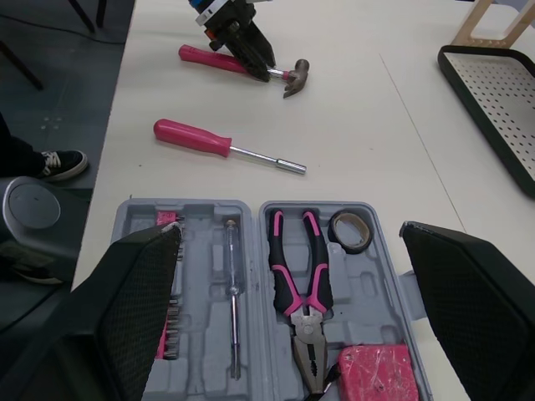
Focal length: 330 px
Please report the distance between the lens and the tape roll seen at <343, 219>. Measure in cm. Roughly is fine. 32 cm.
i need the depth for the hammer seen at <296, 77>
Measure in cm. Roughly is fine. 43 cm.
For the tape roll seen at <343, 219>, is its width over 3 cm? Yes.
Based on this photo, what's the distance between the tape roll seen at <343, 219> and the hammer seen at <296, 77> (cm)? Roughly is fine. 22 cm.
